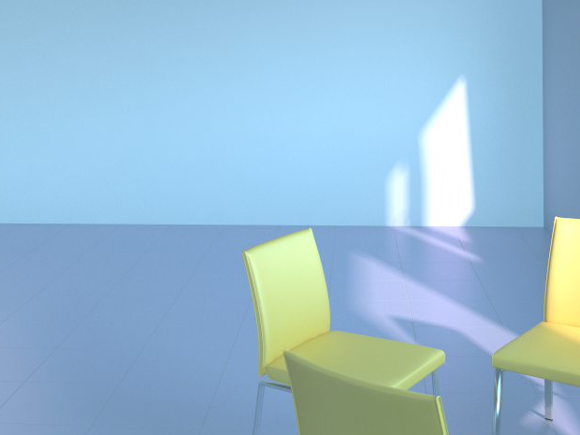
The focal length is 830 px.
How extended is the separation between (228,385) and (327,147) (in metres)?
2.76

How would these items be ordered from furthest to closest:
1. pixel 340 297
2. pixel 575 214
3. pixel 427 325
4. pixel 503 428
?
pixel 575 214
pixel 340 297
pixel 427 325
pixel 503 428

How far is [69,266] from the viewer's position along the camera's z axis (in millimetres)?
4903

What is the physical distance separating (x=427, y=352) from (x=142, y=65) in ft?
12.5

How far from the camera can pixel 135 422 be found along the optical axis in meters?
2.91

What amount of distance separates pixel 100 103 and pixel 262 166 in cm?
125

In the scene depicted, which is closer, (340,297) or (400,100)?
(340,297)

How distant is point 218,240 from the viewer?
5.43 m

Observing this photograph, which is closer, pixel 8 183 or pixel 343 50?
pixel 343 50

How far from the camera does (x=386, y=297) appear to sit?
13.8 feet

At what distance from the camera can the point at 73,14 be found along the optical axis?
5.73m

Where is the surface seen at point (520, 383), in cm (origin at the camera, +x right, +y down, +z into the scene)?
(85, 61, 321)

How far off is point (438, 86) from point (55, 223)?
2910 mm

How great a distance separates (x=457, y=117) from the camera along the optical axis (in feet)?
18.3

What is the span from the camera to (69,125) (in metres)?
5.88

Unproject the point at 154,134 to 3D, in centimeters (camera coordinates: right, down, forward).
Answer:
(-96, -59, 581)

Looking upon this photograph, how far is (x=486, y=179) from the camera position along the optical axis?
561cm

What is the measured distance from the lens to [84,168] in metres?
5.93

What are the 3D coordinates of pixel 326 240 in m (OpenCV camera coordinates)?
(0.23, 0.15, 5.37)

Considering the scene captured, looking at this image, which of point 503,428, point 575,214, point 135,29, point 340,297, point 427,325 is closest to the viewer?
point 503,428

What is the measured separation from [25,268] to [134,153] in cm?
133

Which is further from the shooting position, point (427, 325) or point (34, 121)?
point (34, 121)

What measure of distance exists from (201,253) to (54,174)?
156 centimetres
